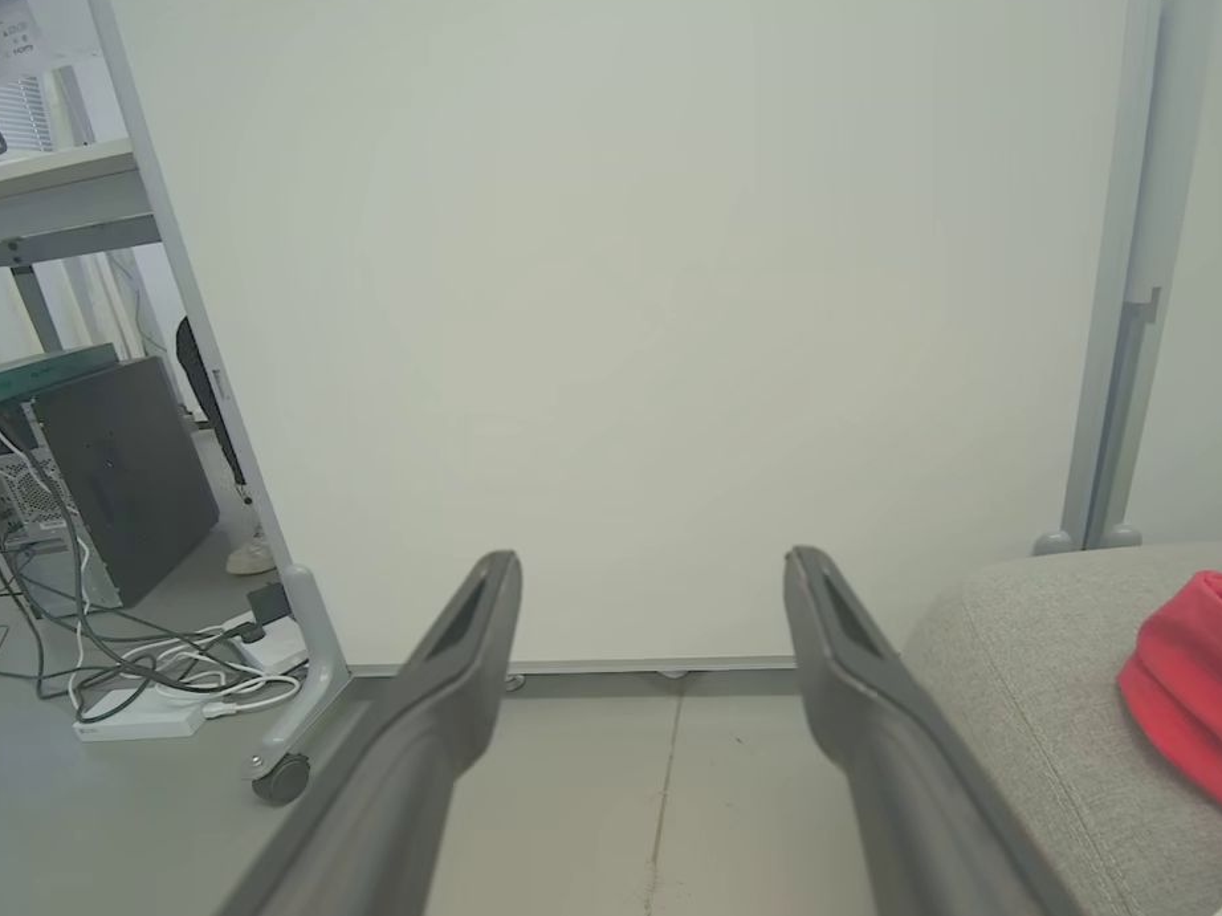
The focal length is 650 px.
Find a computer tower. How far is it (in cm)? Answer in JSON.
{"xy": [98, 423], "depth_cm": 129.6}
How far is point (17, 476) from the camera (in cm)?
115.0
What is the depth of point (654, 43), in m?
0.58
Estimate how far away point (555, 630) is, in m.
0.83
